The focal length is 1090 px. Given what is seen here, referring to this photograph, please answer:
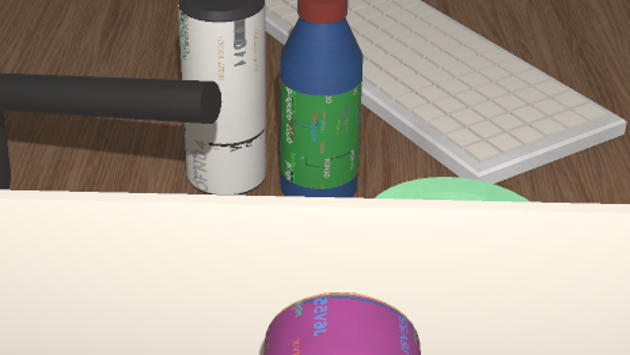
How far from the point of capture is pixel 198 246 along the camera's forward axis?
0.516m

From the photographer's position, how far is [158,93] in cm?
54.8

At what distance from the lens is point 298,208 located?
503 mm

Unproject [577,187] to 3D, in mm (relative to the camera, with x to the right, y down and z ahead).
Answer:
(169, 6, 730)

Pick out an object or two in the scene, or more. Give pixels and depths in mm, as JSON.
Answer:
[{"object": "keyboard", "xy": [455, 86], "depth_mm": 802}, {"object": "bottle", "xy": [321, 97], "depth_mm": 657}, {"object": "can", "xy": [239, 71], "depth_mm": 656}]

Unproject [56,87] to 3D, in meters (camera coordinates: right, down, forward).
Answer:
(-0.139, -0.048, 0.574)

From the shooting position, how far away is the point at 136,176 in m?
0.729

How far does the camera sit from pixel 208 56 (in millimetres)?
648

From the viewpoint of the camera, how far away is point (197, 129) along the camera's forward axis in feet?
2.240

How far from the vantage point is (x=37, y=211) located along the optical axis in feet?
1.655

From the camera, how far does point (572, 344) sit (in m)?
0.548
